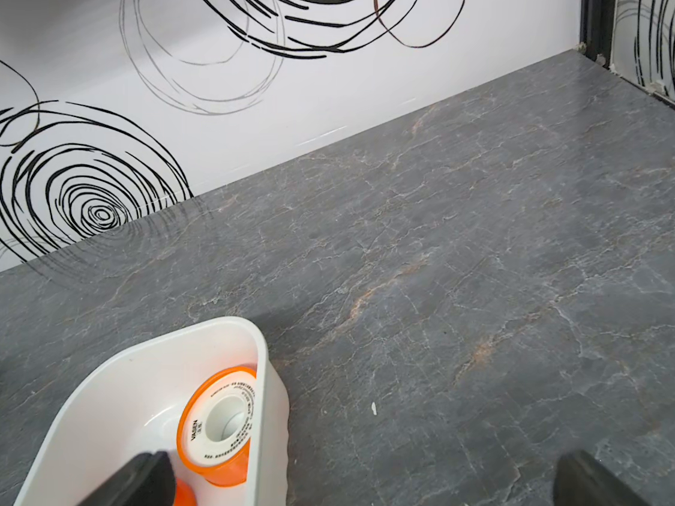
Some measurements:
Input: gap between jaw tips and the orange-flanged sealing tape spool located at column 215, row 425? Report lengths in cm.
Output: 23.0
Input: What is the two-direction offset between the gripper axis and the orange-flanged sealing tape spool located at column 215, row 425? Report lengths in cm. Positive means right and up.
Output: -10.6, -14.9
